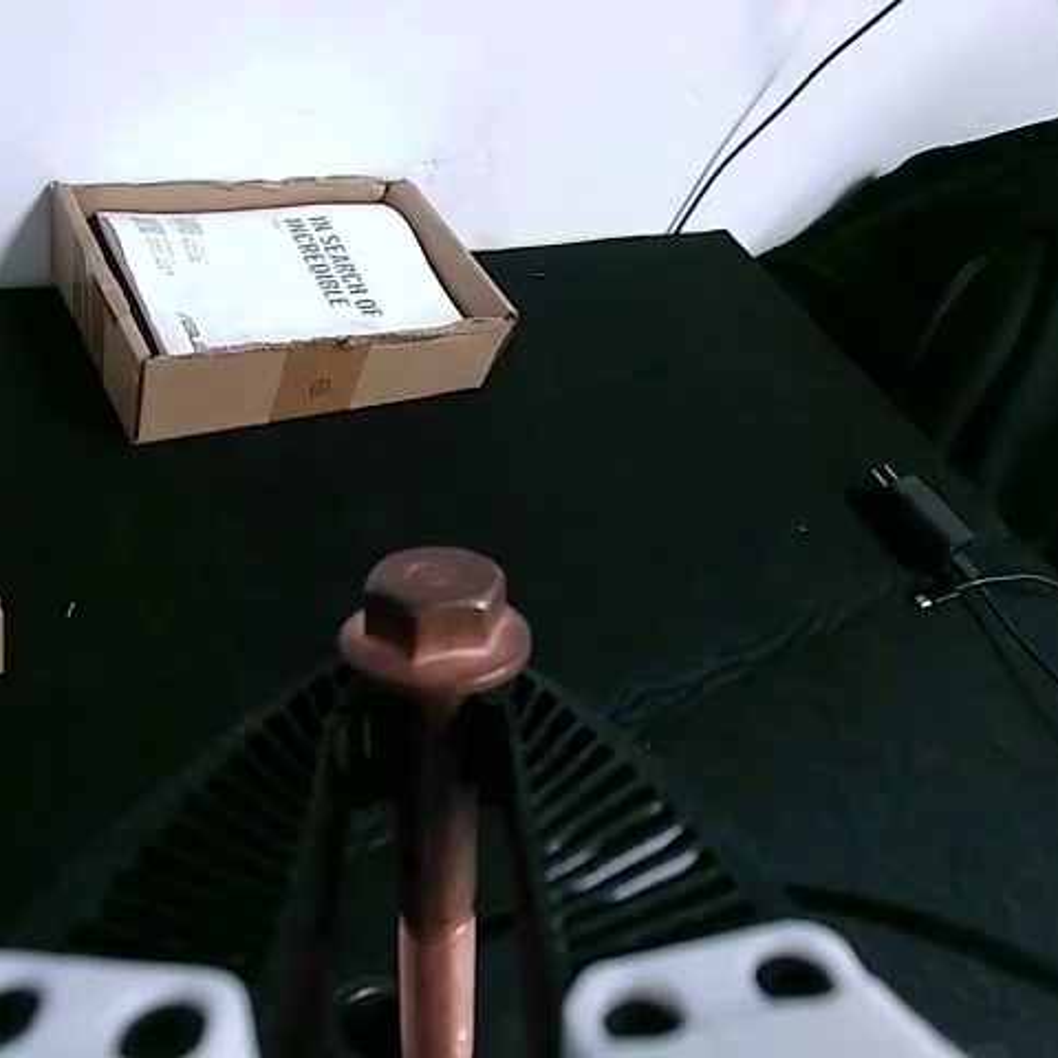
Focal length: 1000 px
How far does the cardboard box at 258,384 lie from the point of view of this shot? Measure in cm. roughly 40 cm
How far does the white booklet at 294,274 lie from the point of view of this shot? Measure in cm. roughly 42 cm
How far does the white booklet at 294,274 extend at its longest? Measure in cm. roughly 13 cm
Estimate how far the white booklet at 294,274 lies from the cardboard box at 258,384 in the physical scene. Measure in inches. roughly 2 in
